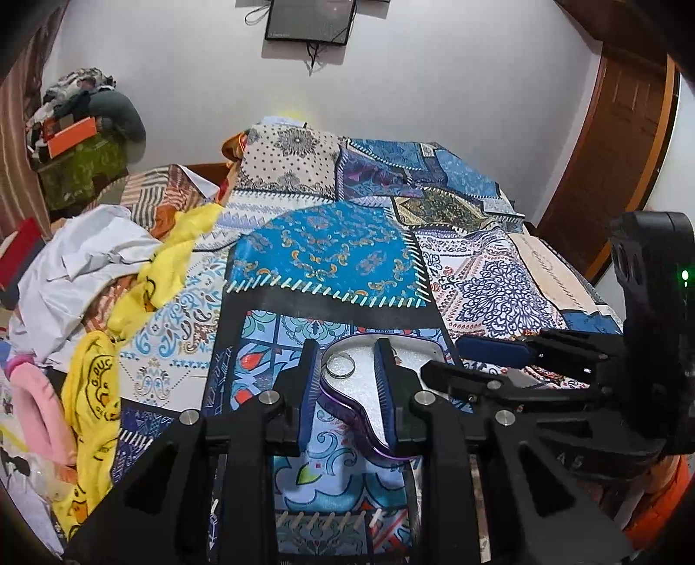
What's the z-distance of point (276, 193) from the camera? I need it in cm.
51.6 centimeters
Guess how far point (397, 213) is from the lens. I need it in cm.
46.4 centimeters
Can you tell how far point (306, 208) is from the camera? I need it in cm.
36.4 centimeters
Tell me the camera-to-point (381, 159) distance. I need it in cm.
71.5 centimeters
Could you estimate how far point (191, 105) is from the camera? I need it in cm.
101.5 centimeters
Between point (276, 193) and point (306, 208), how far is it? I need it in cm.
19.3 centimeters
